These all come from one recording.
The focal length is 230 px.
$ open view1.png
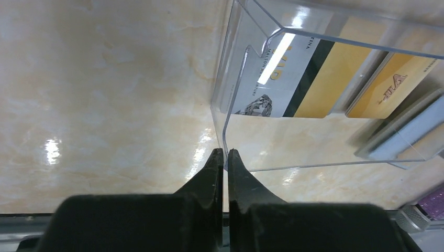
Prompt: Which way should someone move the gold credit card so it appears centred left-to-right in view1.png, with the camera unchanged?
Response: left

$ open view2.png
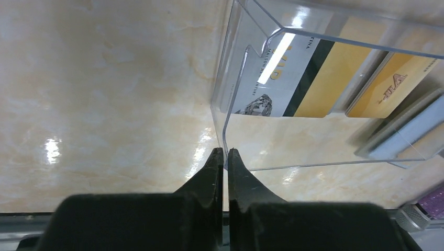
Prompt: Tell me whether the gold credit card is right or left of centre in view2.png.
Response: right

